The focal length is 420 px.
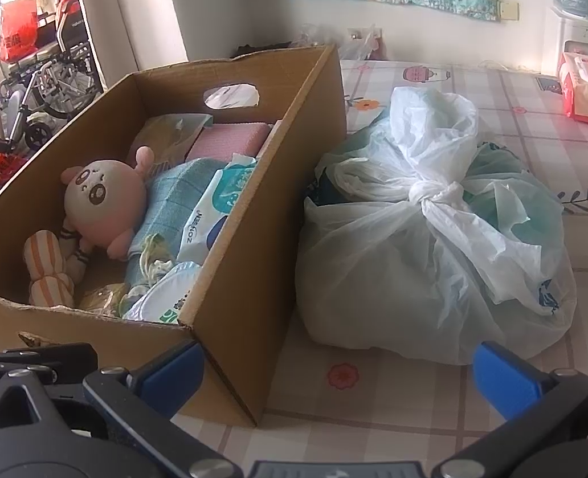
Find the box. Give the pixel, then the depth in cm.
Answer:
(240, 297), 23.5 cm

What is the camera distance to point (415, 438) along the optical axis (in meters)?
0.235

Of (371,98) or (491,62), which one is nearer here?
(371,98)

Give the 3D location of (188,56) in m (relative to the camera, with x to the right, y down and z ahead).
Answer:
(-0.449, -0.748, 1.617)

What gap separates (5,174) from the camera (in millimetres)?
1777

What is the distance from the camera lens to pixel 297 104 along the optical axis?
1.092 feet

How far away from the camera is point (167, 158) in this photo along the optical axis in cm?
48.4

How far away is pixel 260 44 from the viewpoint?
206.3 centimetres

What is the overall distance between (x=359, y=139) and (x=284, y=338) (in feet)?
0.562

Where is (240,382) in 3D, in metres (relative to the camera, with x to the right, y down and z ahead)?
(-0.032, 0.081, 0.232)

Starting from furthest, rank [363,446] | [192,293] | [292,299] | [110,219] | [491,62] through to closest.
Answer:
[491,62] > [110,219] > [292,299] > [363,446] > [192,293]

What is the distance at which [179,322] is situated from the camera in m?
0.189

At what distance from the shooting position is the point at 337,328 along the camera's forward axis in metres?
0.274

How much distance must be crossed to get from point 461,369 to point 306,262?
12.8 centimetres

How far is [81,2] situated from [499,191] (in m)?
1.776

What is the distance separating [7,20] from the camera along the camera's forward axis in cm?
157.3

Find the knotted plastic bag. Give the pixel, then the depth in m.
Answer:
[434,246], 0.256 m

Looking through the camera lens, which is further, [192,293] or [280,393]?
[280,393]

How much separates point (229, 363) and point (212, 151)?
0.313 metres
